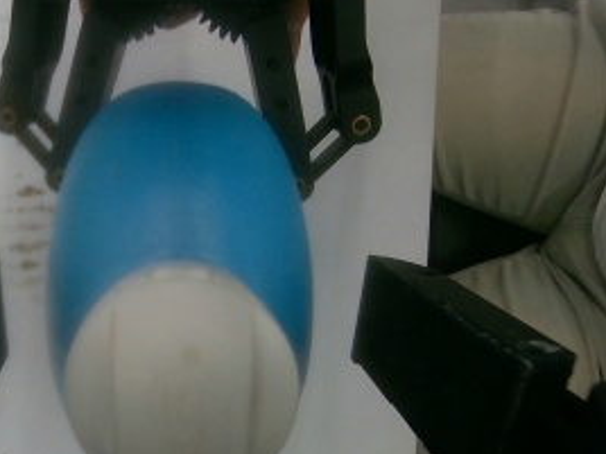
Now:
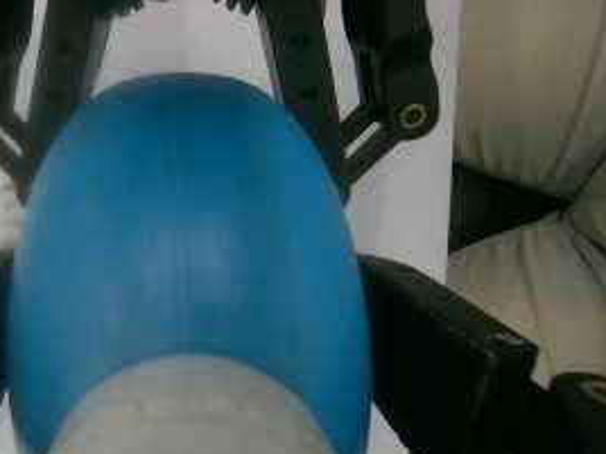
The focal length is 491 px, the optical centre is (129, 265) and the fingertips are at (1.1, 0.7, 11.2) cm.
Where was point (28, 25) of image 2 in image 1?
[60, 44]
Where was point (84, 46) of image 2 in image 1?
[107, 62]
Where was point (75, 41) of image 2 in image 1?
[100, 57]
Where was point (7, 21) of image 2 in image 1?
[47, 39]
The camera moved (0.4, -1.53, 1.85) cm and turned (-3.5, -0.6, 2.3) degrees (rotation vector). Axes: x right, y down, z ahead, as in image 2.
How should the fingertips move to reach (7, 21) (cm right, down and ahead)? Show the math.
In image 1: (47, 39)
Lens distortion: small
Corrected for the turn = (47, 39) rotated by (3.5, 0.6, -2.3) degrees = (40, 6)
Disparity in x = 40 - 7 = 33 px
Pixels from centre = 40 - 129 = -89 px
Depth = (focal length * move right - pixels from centre * move ahead) / disparity = (491 * 0.4 - (-89) * 1.85) / 33 = (196.4 - (-164.65)) / 33 = 361.05 / 33 = 10.9 cm
Right of the camera = (x - centre x) * depth / focal length = (7 - 129) * 10.9 / 491 = -2.7 cm
Down from the camera = (y - centre y) * depth / focal length = (21 - 265) * 10.9 / 491 = -5.4 cm
From the fingertips = (right, down, depth) - fingertips = (-2.7, -5.4, 10.9) - (1.1, 0.7, 11.2) = (-3.8, -6.1, -0.3) cm
Is that point where the fingertips would close? no
